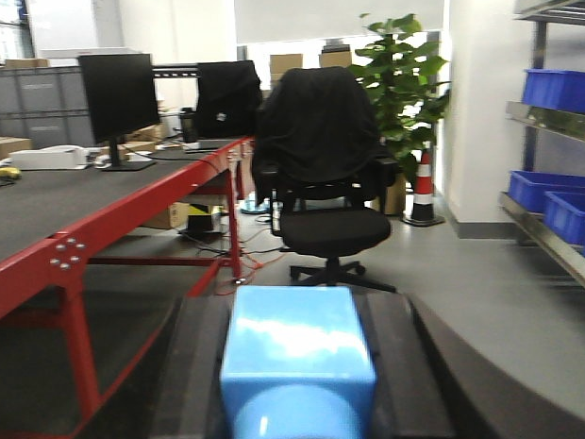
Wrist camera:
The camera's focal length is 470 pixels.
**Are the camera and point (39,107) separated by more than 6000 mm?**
no

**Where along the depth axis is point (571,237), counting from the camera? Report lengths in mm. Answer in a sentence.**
Point (571,237) appears at a camera distance of 1918 mm.

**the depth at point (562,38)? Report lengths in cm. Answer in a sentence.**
In this image, the depth of point (562,38) is roughly 243.5 cm.

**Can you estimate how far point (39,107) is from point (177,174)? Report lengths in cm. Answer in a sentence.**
The segment joining point (177,174) and point (39,107) has a length of 107.0 cm.

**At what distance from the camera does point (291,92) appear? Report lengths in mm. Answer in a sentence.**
In camera coordinates, point (291,92) has a depth of 2222 mm.

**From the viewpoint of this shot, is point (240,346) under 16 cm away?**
yes

